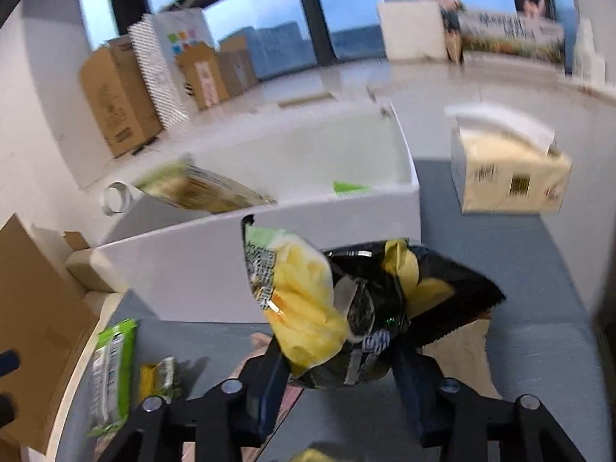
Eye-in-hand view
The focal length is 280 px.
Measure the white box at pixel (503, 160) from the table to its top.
109 mm
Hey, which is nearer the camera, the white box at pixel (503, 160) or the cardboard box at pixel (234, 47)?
The white box
